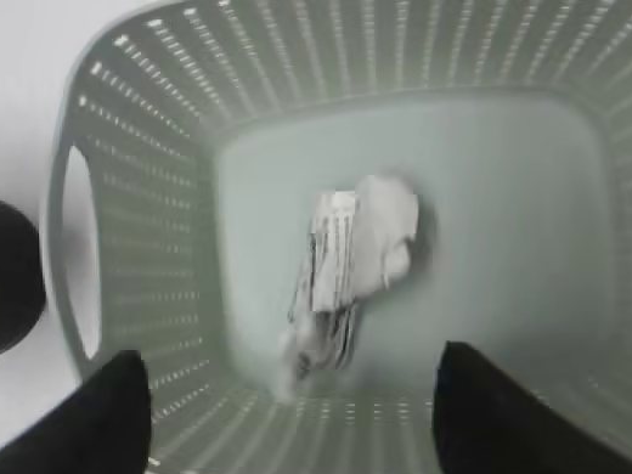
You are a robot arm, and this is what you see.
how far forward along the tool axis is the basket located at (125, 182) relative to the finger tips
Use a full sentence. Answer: Moving straight along its axis, the tool tip reaches the level of the basket located at (125, 182) after 104 mm.
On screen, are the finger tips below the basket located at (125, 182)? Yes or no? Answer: Yes.
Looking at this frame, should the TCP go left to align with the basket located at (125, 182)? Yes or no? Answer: Yes
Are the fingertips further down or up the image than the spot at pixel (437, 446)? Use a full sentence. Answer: The fingertips are further up in the image.
